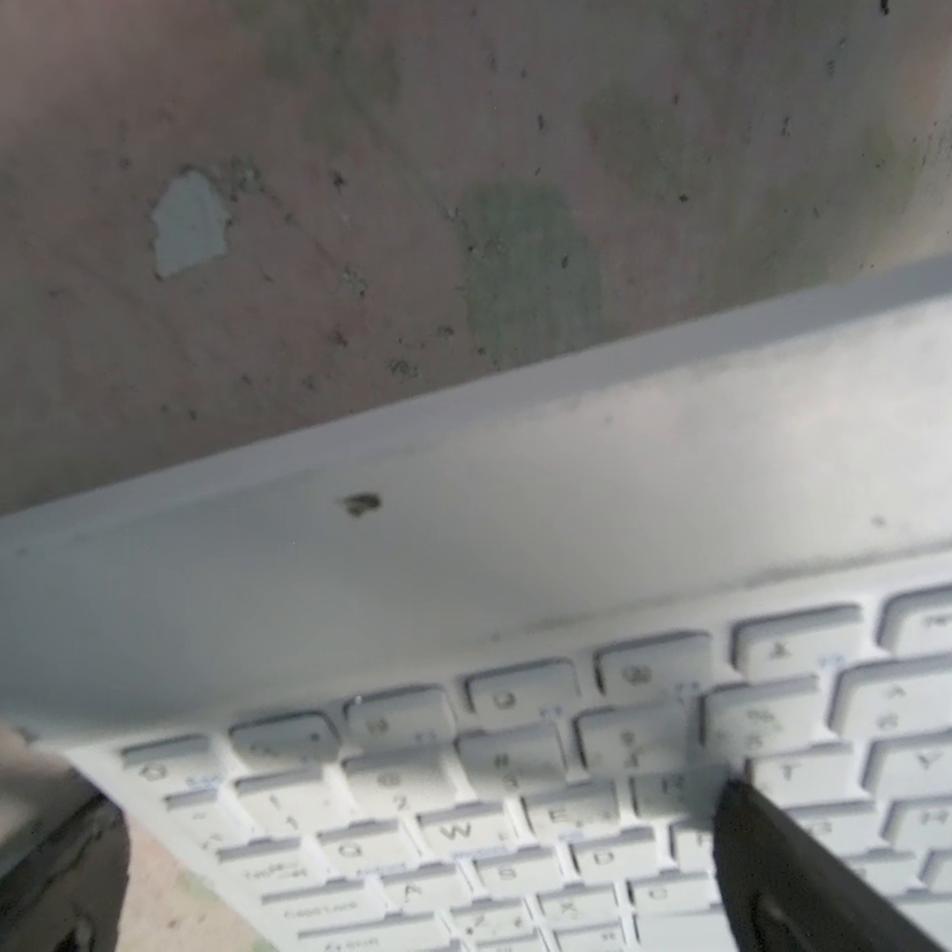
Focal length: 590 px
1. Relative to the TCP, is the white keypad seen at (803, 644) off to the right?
yes
